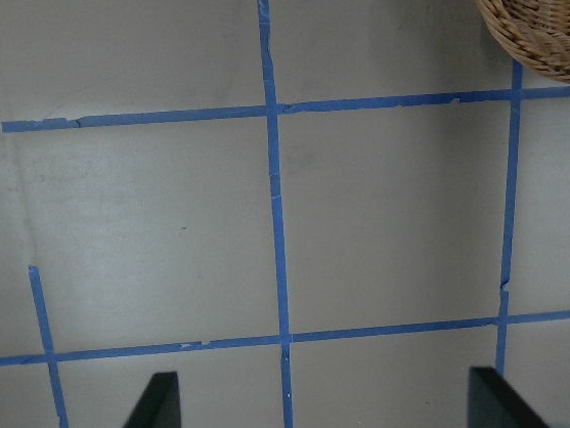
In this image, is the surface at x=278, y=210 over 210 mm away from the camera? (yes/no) yes
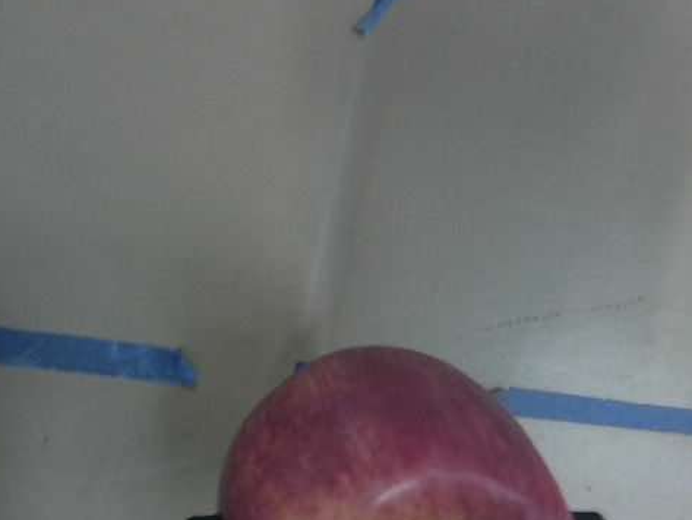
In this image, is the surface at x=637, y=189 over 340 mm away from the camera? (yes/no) no
